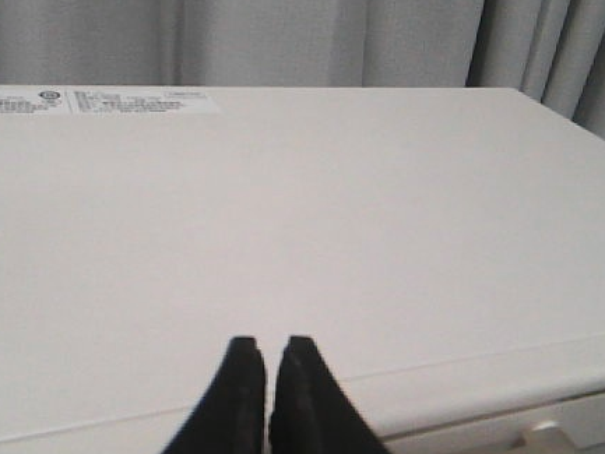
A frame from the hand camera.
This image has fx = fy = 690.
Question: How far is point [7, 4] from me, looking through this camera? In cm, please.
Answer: Roughly 38 centimeters

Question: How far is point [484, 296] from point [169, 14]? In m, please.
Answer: Roughly 0.30 meters

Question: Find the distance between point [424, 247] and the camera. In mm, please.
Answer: Roughly 225 millimeters

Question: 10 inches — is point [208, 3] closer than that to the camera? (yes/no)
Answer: No

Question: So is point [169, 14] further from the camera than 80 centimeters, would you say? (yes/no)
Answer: No

